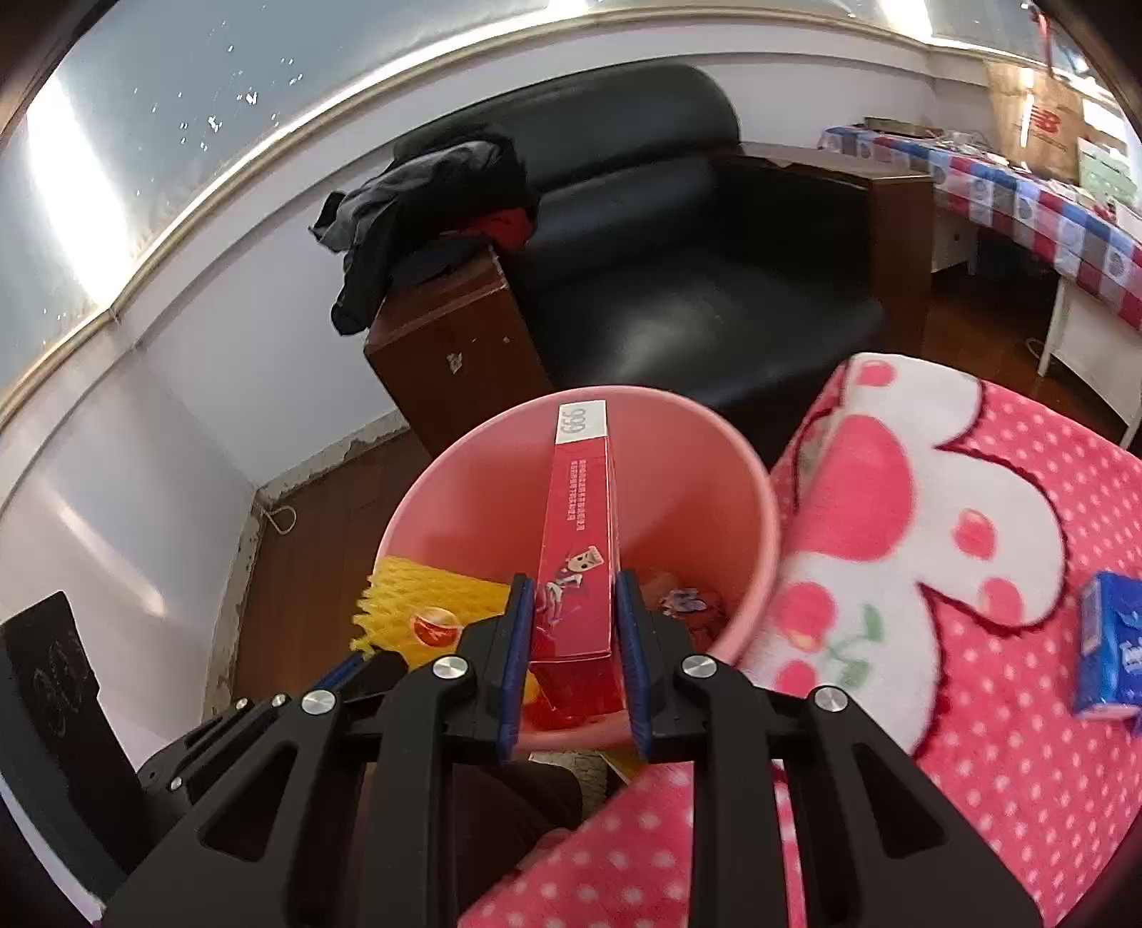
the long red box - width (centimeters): 2.4
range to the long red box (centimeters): 13.7
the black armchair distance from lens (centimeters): 70.4
